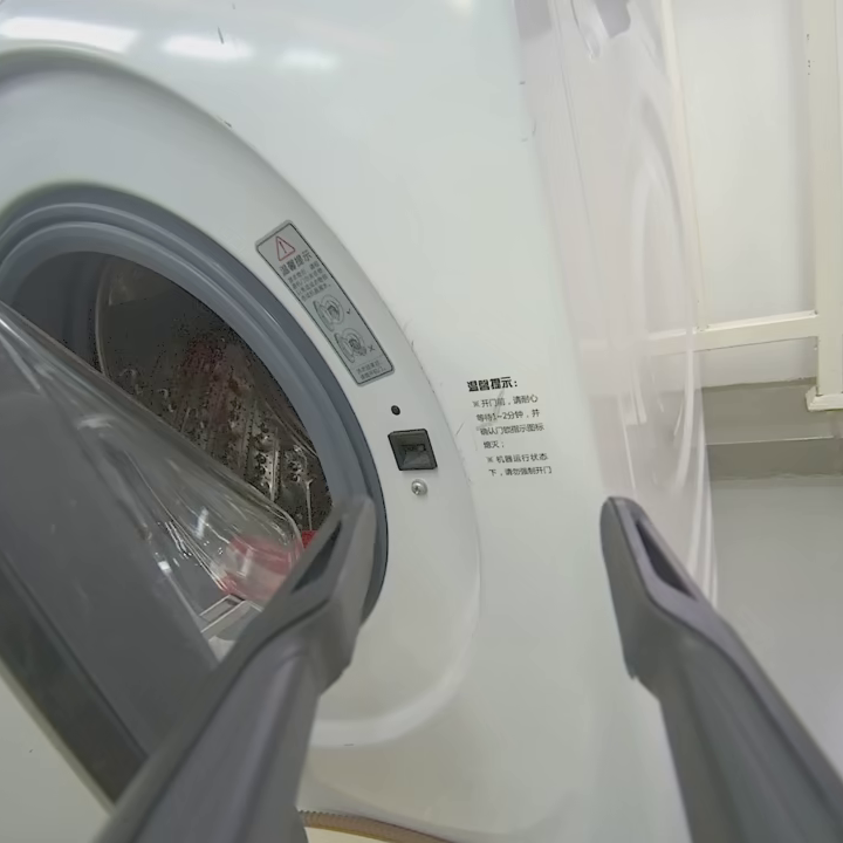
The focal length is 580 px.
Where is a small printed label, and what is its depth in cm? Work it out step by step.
Pixel: (286, 249)
Edge pixels: (271, 232), (381, 378)
Apparent span = √((381 − 271)² + (378 − 232)²) = 183 px
Actual span ≈ 8.0 cm
Depth = focal length × actual span / apparent span = 580 × 8.0 / 183 = 25.4 cm
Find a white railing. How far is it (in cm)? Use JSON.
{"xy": [822, 326], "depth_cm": 98.7}
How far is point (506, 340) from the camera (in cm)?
21.9
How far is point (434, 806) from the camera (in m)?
0.421
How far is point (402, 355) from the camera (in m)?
0.258
